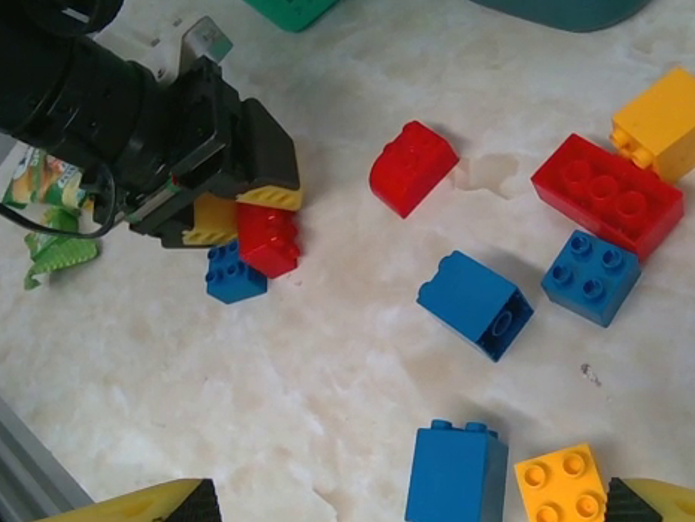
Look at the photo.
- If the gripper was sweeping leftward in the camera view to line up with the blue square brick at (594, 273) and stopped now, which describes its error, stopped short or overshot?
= overshot
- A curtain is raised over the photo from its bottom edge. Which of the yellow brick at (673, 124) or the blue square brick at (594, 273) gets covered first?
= the blue square brick
